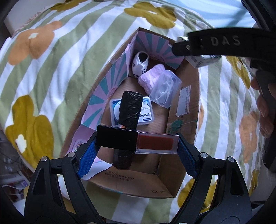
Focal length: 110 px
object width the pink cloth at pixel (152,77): 4 centimetres
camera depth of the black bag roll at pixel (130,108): 20 centimetres
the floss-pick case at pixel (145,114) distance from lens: 23 centimetres
